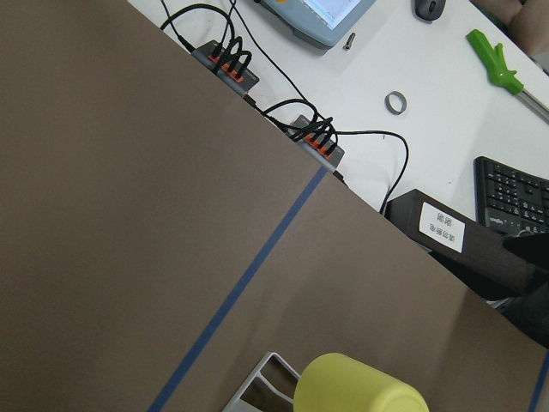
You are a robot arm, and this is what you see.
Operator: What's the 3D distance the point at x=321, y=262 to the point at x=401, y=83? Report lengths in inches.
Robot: 17.7 in.
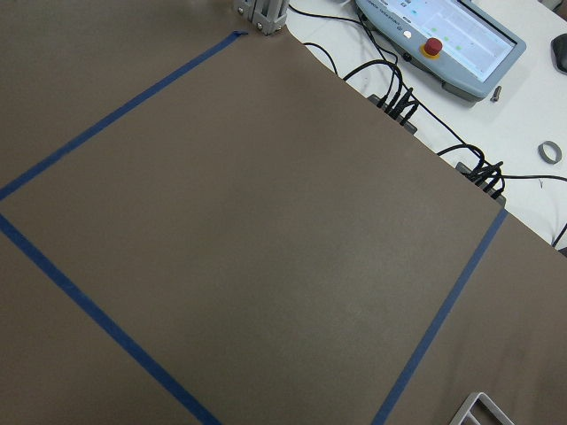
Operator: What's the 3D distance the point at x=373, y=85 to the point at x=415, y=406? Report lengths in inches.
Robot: 19.9 in.
